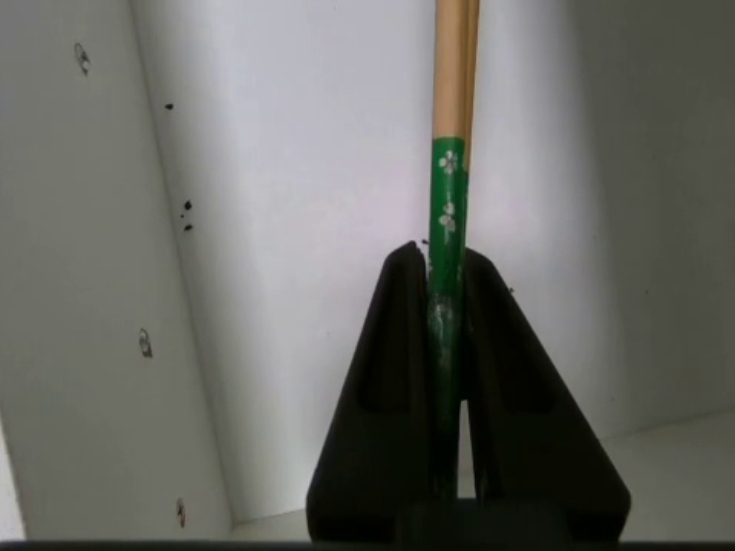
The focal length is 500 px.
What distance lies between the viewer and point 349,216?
0.23 meters

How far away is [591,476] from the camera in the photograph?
0.07m

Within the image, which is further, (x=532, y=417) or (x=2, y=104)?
(x=2, y=104)

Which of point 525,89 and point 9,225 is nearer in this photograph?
point 9,225

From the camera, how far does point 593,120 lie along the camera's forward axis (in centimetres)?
22.3

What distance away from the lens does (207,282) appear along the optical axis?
234 millimetres

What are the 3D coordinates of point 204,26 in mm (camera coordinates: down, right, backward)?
(-112, -74, -228)

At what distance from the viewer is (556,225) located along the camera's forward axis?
0.23 m

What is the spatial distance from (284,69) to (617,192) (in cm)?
16.4

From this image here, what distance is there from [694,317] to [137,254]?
24.4 cm

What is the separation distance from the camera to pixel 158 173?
22.5 centimetres

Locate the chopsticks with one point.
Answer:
[450, 92]

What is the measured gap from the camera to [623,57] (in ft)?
0.73

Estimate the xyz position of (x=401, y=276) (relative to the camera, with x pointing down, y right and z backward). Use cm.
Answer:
(0.0, 0.7, -10.9)

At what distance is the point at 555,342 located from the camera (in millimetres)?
225

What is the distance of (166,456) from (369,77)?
174mm

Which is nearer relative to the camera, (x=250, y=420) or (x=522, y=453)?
(x=522, y=453)

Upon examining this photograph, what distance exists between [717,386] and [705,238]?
0.235 feet
